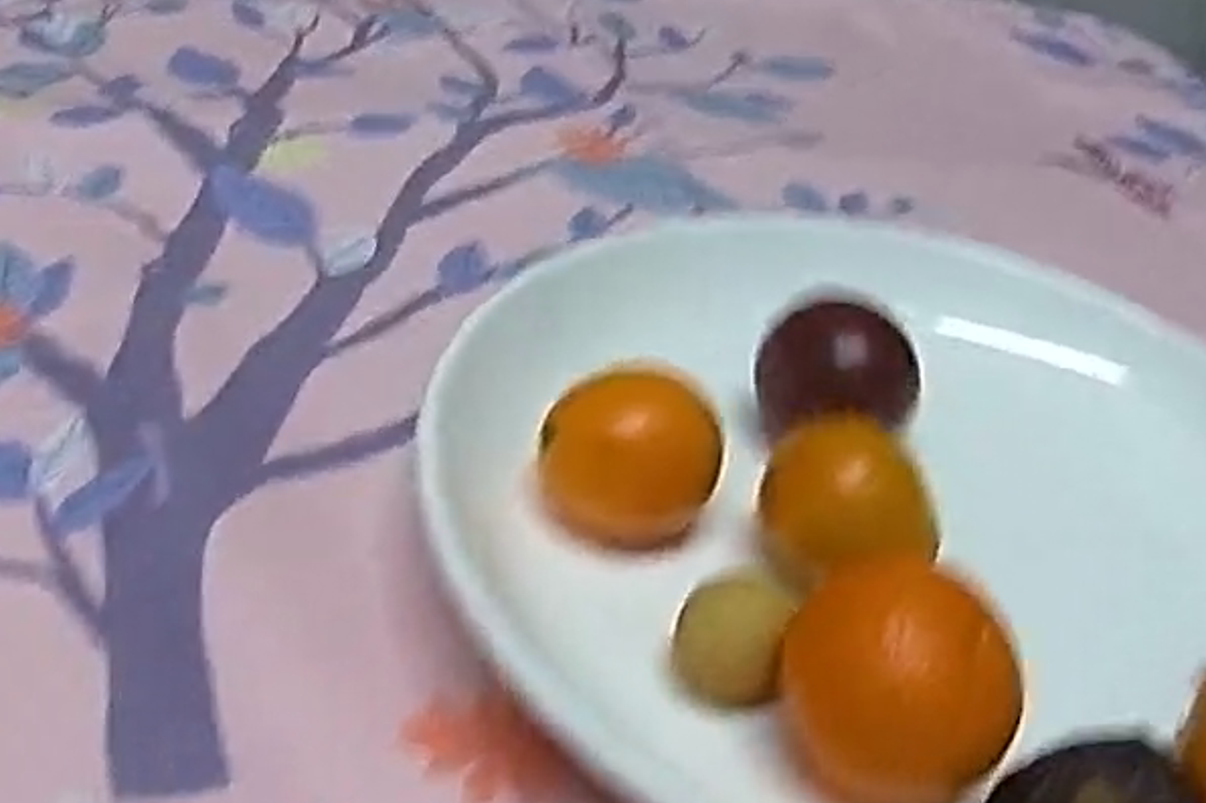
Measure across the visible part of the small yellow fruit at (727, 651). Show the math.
True size ~ 2.6 cm
Edge pixels: (715, 704), (746, 570)
Size in the image = sqrt((746 - 715)**2 + (704 - 570)**2) = 138 px
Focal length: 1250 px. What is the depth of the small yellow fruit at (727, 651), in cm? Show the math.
Distance from the camera = focal length * true size / size in the image = 1250 * 2.6 / 138 = 23.6 cm
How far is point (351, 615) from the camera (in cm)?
25.5
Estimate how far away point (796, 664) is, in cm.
21.7
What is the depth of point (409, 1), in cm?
55.3
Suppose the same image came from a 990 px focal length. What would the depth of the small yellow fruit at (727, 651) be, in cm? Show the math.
Distance from the camera = focal length * true size / size in the image = 990 * 2.6 / 138 = 18.7 cm
